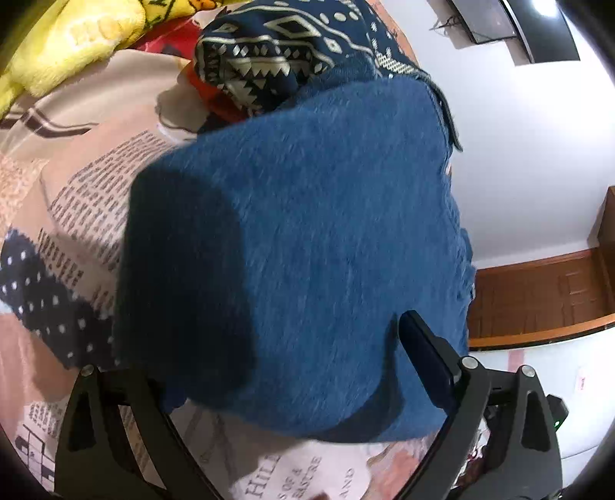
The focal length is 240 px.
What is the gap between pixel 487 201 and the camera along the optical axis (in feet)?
4.388

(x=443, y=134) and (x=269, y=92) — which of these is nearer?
(x=269, y=92)

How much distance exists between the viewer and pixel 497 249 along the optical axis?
162.7 cm

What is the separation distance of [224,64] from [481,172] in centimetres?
167.7

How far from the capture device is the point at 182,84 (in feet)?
0.406

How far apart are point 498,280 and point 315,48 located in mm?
2305

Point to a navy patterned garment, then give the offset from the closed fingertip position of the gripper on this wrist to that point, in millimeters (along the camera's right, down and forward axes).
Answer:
(277, 54), offset (-14, -126, -48)

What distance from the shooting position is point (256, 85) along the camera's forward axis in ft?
0.324

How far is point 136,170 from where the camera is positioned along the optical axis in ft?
0.288

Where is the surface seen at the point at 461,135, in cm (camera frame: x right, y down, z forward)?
(92.1, -67.4, 107.4)

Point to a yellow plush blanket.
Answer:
(77, 39)

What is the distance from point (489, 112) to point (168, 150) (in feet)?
4.991

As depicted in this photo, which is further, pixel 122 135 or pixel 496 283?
pixel 496 283

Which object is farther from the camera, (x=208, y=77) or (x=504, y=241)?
(x=504, y=241)

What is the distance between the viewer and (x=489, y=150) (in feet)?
3.440

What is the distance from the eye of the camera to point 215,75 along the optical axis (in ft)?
0.305

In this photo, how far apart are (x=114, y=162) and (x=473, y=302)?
2259 millimetres

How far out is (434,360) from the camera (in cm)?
7.5

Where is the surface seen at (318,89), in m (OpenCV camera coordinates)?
(0.004, -0.068, 0.085)
